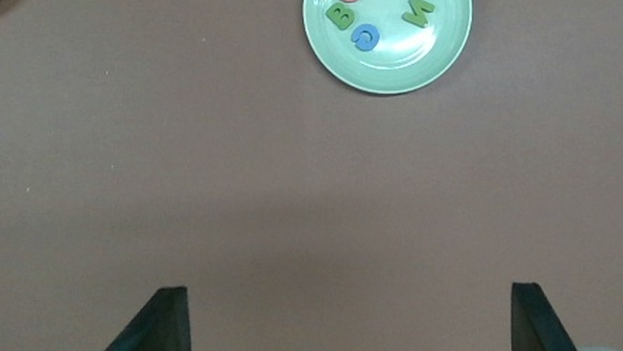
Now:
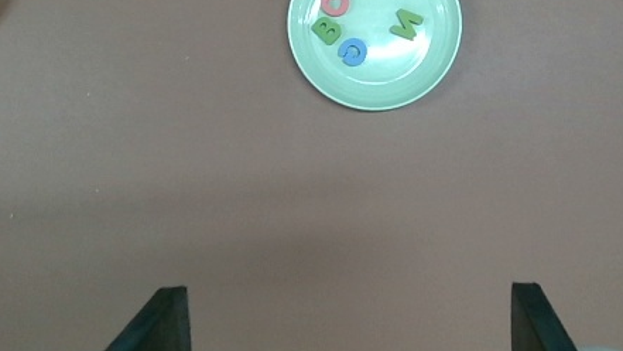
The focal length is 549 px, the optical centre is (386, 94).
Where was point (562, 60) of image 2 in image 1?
[569, 50]
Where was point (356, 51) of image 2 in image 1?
[369, 37]
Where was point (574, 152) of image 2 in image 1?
[579, 139]
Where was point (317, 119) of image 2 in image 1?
[329, 102]
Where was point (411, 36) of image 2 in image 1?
[423, 23]
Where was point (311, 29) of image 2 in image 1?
[325, 14]
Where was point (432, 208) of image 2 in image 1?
[440, 192]
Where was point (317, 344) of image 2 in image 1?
[323, 323]
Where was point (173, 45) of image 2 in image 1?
[190, 27]
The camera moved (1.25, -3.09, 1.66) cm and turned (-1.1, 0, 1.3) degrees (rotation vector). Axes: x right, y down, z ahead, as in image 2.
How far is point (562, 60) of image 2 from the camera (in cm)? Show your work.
In image 1: (569, 50)
Lens distortion: small
Corrected for the turn = (569, 50) rotated by (1.1, 0, -1.3) degrees = (568, 35)
Disparity in y = 35 - 60 = -25 px
Pixels from centre = 35 - 94 = -59 px
Depth = (focal length * move down - pixels from centre * move ahead) / disparity = (549 * (-3.09) - (-59) * 1.66) / (-25) = (-1696.41 - (-97.94)) / (-25) = -1598.47 / (-25) = 63.9 cm
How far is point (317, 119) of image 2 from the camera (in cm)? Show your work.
In image 1: (329, 102)
Lens distortion: small
Corrected for the turn = (329, 102) rotated by (1.1, 0, -1.3) degrees = (329, 93)
Disparity in y = 93 - 119 = -26 px
Pixels from centre = 93 - 94 = -1 px
Depth = (focal length * move down - pixels from centre * move ahead) / disparity = (549 * (-3.09) - (-1) * 1.66) / (-26) = (-1696.41 - (-1.66)) / (-26) = -1694.75 / (-26) = 65.2 cm
